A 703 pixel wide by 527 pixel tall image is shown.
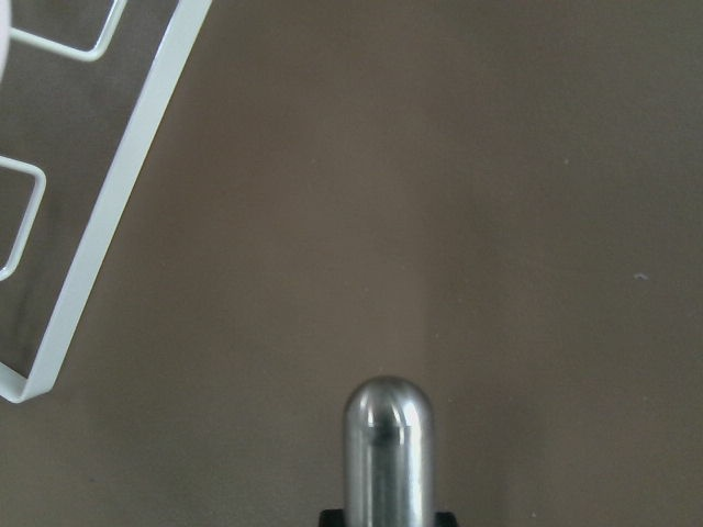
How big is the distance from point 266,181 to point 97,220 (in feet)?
0.211

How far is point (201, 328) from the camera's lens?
188 mm

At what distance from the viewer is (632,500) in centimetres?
16.0

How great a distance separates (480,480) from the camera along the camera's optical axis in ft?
0.556

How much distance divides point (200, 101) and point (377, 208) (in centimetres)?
7.5

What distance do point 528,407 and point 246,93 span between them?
142 mm

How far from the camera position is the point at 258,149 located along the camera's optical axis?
0.179 m

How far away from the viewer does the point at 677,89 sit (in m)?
0.149

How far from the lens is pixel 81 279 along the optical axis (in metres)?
0.193

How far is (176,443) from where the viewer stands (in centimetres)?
19.4

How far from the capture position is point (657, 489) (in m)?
0.158

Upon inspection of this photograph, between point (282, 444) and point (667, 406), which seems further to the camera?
point (282, 444)

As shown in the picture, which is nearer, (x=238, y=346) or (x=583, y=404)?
(x=583, y=404)

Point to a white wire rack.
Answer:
(100,242)

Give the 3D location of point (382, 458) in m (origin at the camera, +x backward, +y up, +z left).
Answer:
(-0.170, -0.064, -0.010)

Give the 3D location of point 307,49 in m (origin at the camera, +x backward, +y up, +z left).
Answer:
(-0.173, 0.073, 0.015)

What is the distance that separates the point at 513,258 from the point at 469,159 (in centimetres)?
3.5
